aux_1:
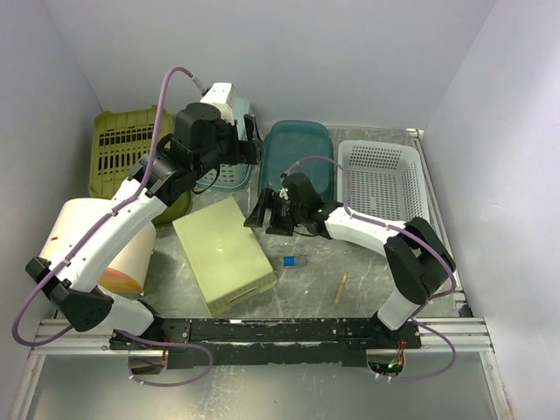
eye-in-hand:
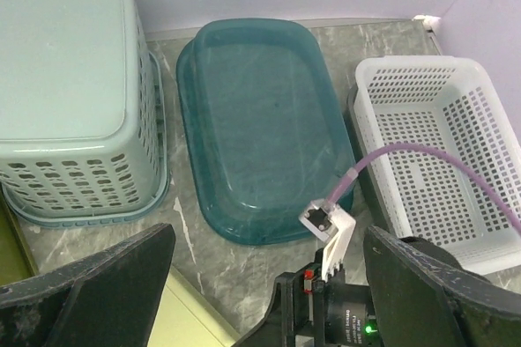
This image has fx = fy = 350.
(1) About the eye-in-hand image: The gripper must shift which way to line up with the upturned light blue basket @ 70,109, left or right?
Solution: left
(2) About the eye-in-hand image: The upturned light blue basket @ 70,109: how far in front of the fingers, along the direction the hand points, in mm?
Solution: 184 mm
